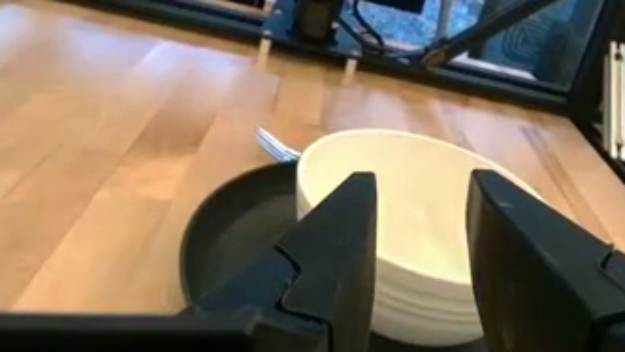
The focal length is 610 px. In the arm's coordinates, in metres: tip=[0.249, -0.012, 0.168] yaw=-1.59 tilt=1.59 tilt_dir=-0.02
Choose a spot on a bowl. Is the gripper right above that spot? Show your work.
Bowl: pixel (424, 168)
Spot straight below the gripper: below the picture
Gap right in the picture: about 0.055 m
Gap up in the picture: about 0.256 m
Picture right, in the arm's axes = (cos(yaw), sin(yaw)) = (cos(-1.59), sin(-1.59)) = (-0.019, -1.000)
Picture up, in the arm's axes = (-sin(yaw), cos(yaw)) = (1.000, -0.019)
Move = gap right * picture right + gap up * picture up = 0.055 * (-0.019, -1.000) + 0.256 * (1.000, -0.019) = (0.255, -0.060) m
New position = tip + move = (0.249, -0.012) + (0.255, -0.060) = (0.504, -0.072) m
Distance to move = sqrt(0.255^2 + (-0.060)^2) = 0.262 m
Lined up (within 0.02 m)? 0.262 >= 0.02, so no
